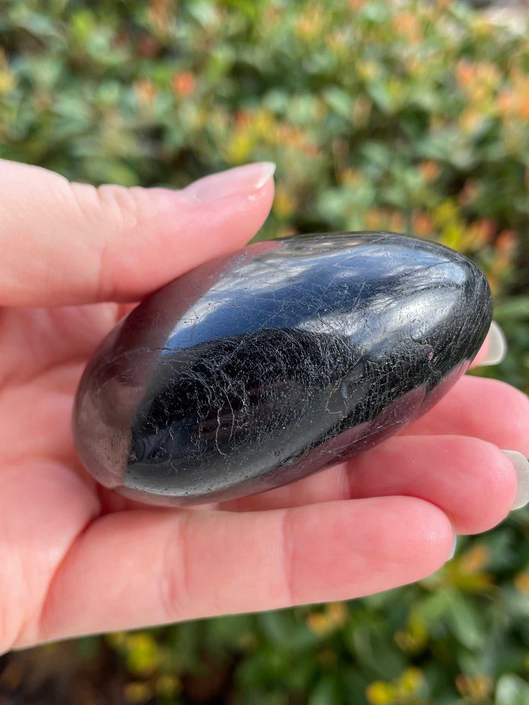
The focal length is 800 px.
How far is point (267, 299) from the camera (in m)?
0.128
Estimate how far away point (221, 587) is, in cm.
13.7
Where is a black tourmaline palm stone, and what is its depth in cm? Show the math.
Pixel: (276, 365)
Opposite edges: (76, 444), (485, 280)
Size in the image = sqrt((485 - 76)^2 + (444 - 280)^2) = 441 px
Physical size: about 7.0 cm
Distance from the camera = focal length * physical size / size in the image = 800 * 7.0 / 441 = 12.7 cm
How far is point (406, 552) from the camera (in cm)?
12.9
